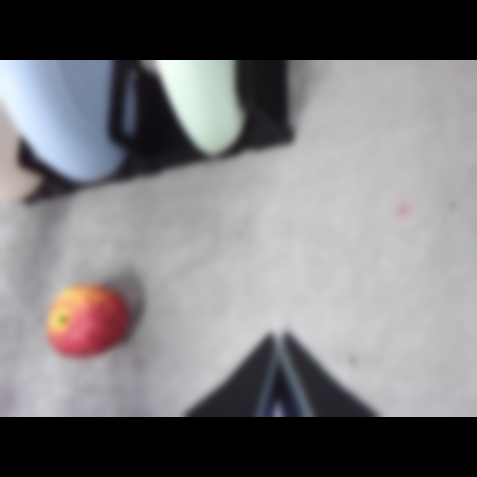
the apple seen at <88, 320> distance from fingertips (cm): 33
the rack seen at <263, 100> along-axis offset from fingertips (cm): 26
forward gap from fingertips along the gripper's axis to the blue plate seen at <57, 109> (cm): 26
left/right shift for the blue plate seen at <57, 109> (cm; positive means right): -19
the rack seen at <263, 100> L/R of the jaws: left
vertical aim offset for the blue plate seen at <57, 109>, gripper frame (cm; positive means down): -7
